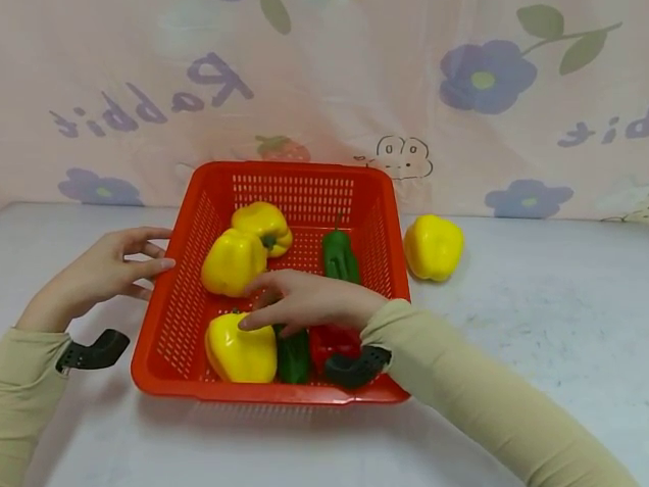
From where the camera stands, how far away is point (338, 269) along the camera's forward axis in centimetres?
61.7

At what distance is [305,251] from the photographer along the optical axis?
26.96 inches

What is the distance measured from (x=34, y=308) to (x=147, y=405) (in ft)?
0.600

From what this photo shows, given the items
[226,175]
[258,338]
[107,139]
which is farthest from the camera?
[226,175]

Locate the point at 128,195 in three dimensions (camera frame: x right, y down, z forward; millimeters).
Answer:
(-290, -78, 693)

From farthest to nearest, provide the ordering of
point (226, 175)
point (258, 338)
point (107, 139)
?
point (226, 175) → point (107, 139) → point (258, 338)

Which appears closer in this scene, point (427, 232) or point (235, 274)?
point (235, 274)

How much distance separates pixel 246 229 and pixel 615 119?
1.506ft

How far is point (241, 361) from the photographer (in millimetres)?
501

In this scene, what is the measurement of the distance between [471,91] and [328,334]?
330 millimetres

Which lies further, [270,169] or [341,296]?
[270,169]

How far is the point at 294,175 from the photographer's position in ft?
2.133

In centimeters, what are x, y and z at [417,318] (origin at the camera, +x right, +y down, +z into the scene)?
(7.6, 6.8, 40.4)

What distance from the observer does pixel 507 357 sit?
0.584 m

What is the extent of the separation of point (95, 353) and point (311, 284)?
0.205 m

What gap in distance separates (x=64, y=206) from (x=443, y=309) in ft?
1.869

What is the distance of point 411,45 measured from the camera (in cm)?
46.9

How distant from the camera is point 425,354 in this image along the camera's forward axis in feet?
1.301

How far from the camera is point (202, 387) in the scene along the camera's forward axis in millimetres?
431

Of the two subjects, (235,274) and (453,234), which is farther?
(453,234)

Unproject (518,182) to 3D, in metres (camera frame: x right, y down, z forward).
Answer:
(0.270, -0.094, 0.662)

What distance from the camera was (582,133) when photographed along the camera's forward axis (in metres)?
0.560

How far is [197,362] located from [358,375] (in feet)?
0.690
